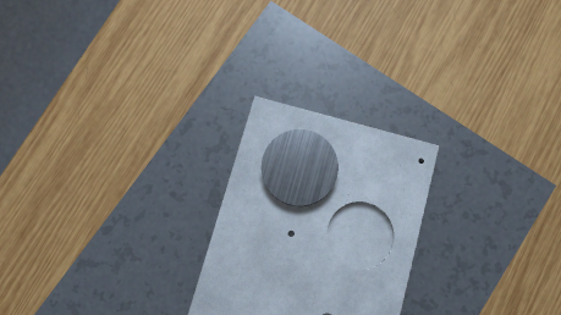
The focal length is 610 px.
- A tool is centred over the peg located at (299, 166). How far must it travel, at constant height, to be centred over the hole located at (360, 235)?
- approx. 6.2 cm
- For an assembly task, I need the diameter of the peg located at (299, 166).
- approx. 5.3 cm
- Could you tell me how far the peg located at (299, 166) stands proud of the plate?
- approx. 0.8 cm
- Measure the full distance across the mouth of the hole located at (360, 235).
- approx. 4.6 cm
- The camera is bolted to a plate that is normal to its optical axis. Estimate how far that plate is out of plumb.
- approx. 80 degrees
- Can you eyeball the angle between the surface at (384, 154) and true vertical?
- approx. 90 degrees
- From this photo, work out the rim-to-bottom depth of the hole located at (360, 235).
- approx. 0.5 cm
